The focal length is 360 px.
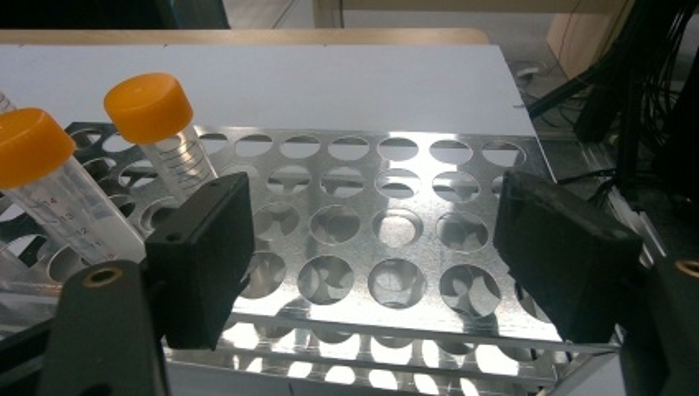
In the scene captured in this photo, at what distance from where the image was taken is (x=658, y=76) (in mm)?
1125

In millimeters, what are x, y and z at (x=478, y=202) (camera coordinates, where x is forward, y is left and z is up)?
(136, -49, -2)

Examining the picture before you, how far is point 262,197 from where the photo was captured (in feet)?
0.48

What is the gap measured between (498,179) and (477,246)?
4.7cm

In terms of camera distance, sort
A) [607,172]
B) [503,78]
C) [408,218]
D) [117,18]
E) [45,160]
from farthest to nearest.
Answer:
[117,18] → [607,172] → [503,78] → [408,218] → [45,160]

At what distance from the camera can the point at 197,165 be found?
113 mm

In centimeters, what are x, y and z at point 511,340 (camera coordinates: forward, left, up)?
(8.9, -4.1, -3.6)

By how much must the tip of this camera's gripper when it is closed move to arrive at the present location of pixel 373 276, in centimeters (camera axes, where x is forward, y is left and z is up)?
(0.7, 0.1, -1.9)

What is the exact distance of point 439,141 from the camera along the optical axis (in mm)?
170

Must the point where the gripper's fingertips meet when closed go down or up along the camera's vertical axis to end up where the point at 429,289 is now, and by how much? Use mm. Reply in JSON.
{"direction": "down", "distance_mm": 19}

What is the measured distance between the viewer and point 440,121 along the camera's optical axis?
12.04 inches

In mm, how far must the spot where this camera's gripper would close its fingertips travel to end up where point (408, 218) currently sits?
29

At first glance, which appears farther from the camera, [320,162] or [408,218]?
[320,162]

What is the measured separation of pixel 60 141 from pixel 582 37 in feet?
6.20

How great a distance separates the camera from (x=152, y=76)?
0.11 m

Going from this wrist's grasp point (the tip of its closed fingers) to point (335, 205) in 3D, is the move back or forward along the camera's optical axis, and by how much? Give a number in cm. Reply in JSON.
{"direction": "forward", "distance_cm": 3.0}

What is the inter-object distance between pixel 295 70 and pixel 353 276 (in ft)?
1.03

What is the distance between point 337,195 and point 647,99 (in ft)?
4.78

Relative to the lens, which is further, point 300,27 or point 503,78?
point 300,27

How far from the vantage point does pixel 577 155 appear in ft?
4.38

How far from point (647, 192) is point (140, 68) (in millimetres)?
1427

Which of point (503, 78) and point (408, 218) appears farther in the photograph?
point (503, 78)

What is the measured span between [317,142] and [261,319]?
0.10m

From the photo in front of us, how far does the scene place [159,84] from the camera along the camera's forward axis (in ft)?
0.34

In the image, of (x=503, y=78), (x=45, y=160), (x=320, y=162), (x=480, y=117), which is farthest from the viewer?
(x=503, y=78)

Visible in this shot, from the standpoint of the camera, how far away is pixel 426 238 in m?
0.13

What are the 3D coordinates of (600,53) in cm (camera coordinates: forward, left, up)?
(137.9, -97.7, 55.9)
